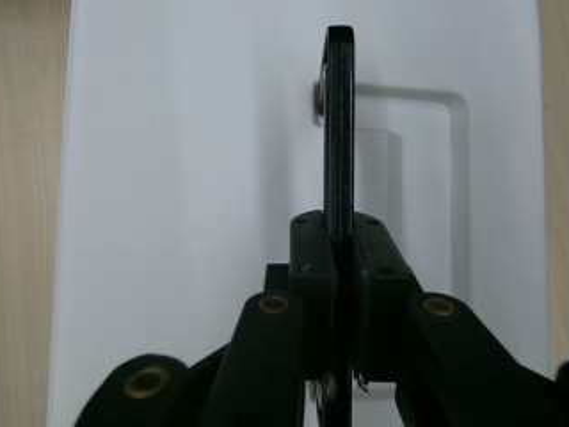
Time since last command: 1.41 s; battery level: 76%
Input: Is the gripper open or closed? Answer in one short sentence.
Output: The gripper is closed on a thin dark object.
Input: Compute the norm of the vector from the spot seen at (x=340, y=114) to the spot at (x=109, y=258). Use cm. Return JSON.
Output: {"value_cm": 10.3}
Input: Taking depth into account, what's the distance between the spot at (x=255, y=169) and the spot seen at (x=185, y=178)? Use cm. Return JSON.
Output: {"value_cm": 2.7}
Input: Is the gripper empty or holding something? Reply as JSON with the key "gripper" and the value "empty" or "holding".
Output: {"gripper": "holding"}
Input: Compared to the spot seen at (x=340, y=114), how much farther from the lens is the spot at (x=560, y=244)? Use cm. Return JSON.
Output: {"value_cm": 24.8}
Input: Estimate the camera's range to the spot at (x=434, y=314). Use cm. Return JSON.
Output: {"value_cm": 6.9}
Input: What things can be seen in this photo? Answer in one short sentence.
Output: There is a black gripper, a thin dark object, a white panel with recessed lines, and a light wood-grain surface.
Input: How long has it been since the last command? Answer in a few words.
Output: 1.41 s
